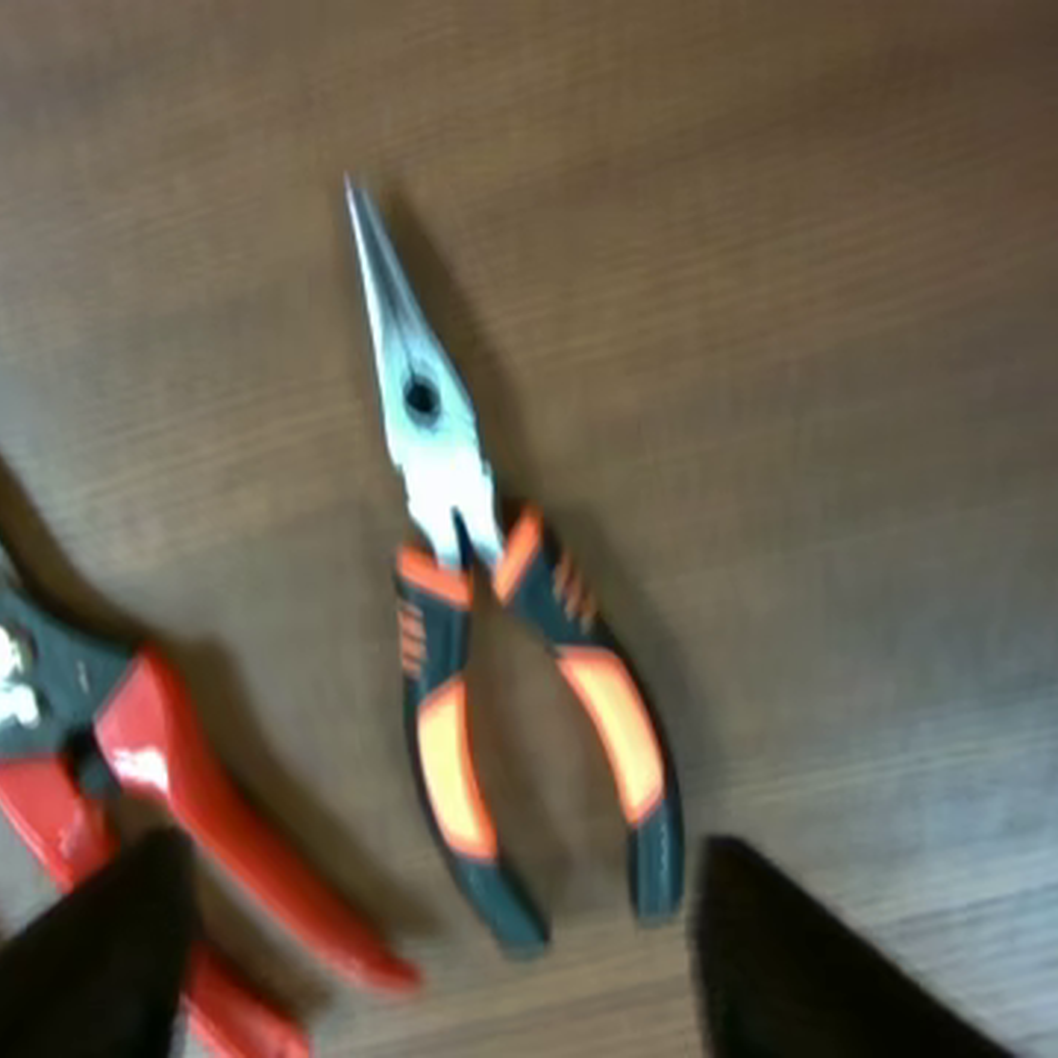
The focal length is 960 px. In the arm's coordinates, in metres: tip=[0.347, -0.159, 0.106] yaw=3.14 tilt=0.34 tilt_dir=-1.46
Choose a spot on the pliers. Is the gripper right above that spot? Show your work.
Pliers: at (445, 768)
Spot straight below the gripper: (463, 649)
Offset right in the image ≈ -0.003 m
Offset up in the image ≈ -0.025 m
Image right, in the arm's axes = (cos(yaw), sin(yaw)) = (cos(3.14), sin(3.14)) = (-1.000, 0.002)
Image up, in the arm's axes = (-sin(yaw), cos(yaw)) = (-0.002, -1.000)
Move = offset right × image right + offset up × image up = -0.003 × (-1.000, 0.002) + (-0.025) × (-0.002, -1.000) = (0.003, 0.025) m
Target = tip + move = (0.347, -0.159) + (0.003, 0.025) = (0.350, -0.134) m
Length of the move = √(0.003² + 0.025²) = 0.025 m
Lined up (within 0.02 m)? 0.025 ≥ 0.02, so no
